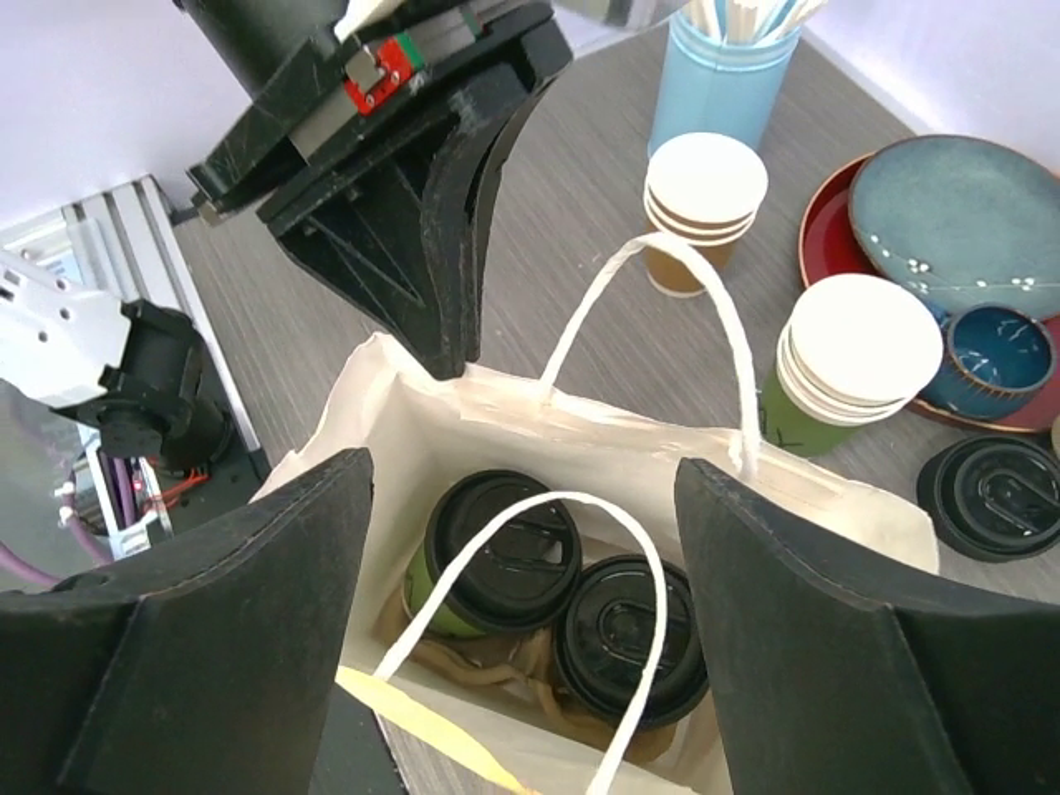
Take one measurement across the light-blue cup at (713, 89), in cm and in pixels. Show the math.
Actual span ≈ 9.9 cm
Endpoints: (661, 81), (775, 100)
Apparent span = sqrt((775 - 661)^2 + (100 - 81)^2) = 116 px
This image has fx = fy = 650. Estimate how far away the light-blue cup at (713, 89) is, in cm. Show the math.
Depth = focal length * actual span / apparent span = 650 * 9.9 / 116 = 55.5 cm
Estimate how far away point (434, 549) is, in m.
0.329
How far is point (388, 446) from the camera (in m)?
0.302
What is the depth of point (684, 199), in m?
0.474
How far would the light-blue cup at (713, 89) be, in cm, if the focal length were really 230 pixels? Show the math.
Depth = focal length * actual span / apparent span = 230 * 9.9 / 116 = 19.6 cm
